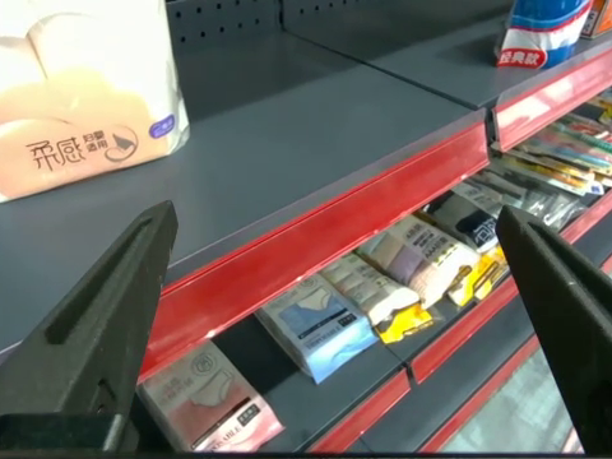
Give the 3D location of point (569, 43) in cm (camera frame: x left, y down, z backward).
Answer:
(-26.5, -18.7, -42.1)

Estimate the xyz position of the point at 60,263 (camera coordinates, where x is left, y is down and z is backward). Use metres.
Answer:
(0.141, 0.019, -0.240)

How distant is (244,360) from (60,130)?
0.475 metres

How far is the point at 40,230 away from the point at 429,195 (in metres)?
0.280

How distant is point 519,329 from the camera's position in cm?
112.8

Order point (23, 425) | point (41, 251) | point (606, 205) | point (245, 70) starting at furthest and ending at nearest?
point (606, 205), point (245, 70), point (41, 251), point (23, 425)

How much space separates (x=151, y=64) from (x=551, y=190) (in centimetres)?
86.9

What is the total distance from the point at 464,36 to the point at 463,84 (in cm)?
15.0

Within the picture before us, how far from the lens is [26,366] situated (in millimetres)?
73

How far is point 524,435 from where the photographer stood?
41.73 inches

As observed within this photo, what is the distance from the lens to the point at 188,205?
27.4 cm

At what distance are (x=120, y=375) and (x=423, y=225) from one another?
0.721m

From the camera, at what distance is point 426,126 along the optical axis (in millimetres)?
340

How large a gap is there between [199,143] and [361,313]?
42.8 centimetres

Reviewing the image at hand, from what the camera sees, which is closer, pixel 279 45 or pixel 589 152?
pixel 279 45

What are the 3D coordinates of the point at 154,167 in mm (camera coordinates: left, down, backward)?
(111, -46, -310)

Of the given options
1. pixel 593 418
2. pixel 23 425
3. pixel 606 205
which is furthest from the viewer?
pixel 606 205

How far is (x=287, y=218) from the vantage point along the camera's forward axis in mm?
268

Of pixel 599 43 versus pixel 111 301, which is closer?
pixel 111 301

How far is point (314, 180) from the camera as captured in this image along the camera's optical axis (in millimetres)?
289

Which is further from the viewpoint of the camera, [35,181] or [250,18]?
[250,18]

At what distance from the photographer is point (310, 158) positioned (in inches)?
12.23

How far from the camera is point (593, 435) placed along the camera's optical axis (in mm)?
84
